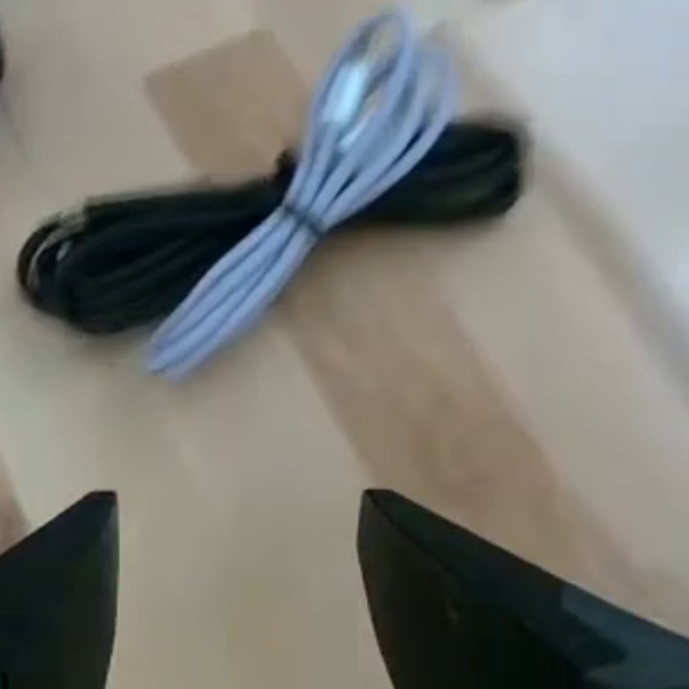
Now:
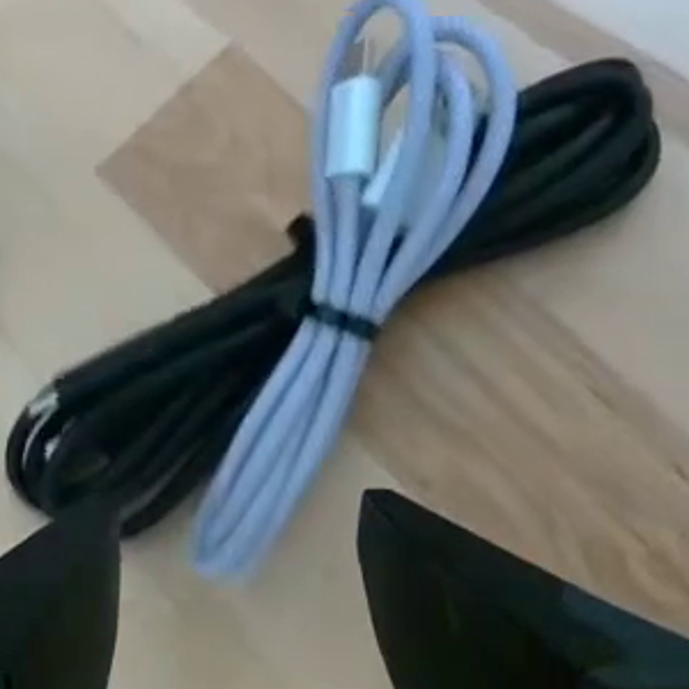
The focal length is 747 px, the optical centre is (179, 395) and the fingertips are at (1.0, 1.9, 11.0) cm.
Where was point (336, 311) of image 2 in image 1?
[300, 208]
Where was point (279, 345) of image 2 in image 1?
[252, 224]
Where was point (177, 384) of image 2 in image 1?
[178, 230]
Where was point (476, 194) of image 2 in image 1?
[406, 166]
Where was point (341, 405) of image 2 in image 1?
[284, 278]
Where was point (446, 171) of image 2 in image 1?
[391, 147]
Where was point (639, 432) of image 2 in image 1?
[467, 366]
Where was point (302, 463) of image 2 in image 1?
[243, 307]
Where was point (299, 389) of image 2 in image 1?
[257, 255]
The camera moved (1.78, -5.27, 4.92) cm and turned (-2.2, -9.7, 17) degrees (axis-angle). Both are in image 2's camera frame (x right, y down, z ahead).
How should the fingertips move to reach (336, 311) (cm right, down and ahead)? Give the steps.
In image 1: (300, 208)
Lens distortion: small
With the camera's turn undone = (300, 208) rotated by (2.2, 9.7, -17) degrees = (366, 122)
Disparity in y = 122 − 311 = -189 px
Pixels from centre = 122 − 395 = -273 px
Depth = (focal length × move down − pixels from centre × move ahead) ÷ disparity = (747 × (-5.27) − (-273) × 4.92) ÷ (-189) = (-3936.69 − (-1343.16)) ÷ (-189) = -2593.53 ÷ (-189) = 13.7 cm
Right of the camera = (x − centre x) × depth ÷ focal length = (336 − 179) × 13.7 ÷ 747 = 2.9 cm
Down from the camera = (y − centre y) × depth ÷ focal length = (311 − 395) × 13.7 ÷ 747 = -1.5 cm
From the fingertips = (right, down, depth) − fingertips = (2.9, -1.5, 13.7) − (1.0, 1.9, 11.0) = (1.9, -3.4, 2.7) cm
Between the fingers? no
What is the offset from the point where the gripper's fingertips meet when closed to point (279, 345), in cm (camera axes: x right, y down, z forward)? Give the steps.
In image 1: (252, 224)
Lens distortion: small
With the camera's turn undone = (252, 224) rotated by (2.2, 9.7, -17) degrees = (322, 156)
Disparity in y = 156 − 345 = -189 px
Pixels from centre = 156 − 395 = -239 px
Depth = (focal length × move down − pixels from centre × move ahead) ÷ disparity = (747 × (-5.27) − (-239) × 4.92) ÷ (-189) = (-3936.69 − (-1175.88)) ÷ (-189) = -2760.81 ÷ (-189) = 14.6 cm
Right of the camera = (x − centre x) × depth ÷ focal length = (279 − 179) × 14.6 ÷ 747 = 2.0 cm
Down from the camera = (y − centre y) × depth ÷ focal length = (345 − 395) × 14.6 ÷ 747 = -1.0 cm
From the fingertips = (right, down, depth) − fingertips = (2.0, -1.0, 14.6) − (1.0, 1.9, 11.0) = (1.0, -2.9, 3.6) cm
Between the fingers? no
